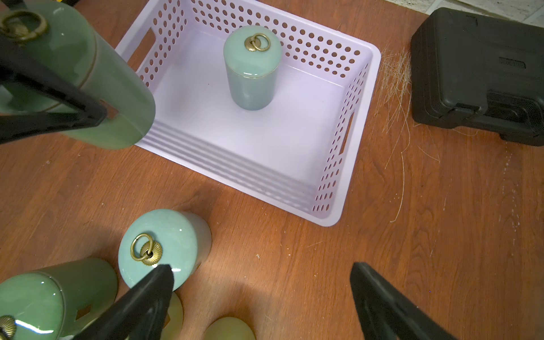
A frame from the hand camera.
Q: Does the teal tea canister at [252, 50] lie left or right of the jaws?
1: left 2: right
A: 1
Q: Depth estimate for the teal tea canister at [252, 50], please.
1: 24.6 cm 2: 5.8 cm 3: 2.8 cm 4: 12.0 cm
A: 1
Q: Which direction, left or right, aligns the end effector with the basket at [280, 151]?
1: right 2: left
A: 1
Q: How much does the wrist need to advance for the fingertips to be even with the basket?
1: 23.0 cm 2: 6.2 cm 3: 12.0 cm 4: 44.0 cm
A: 1
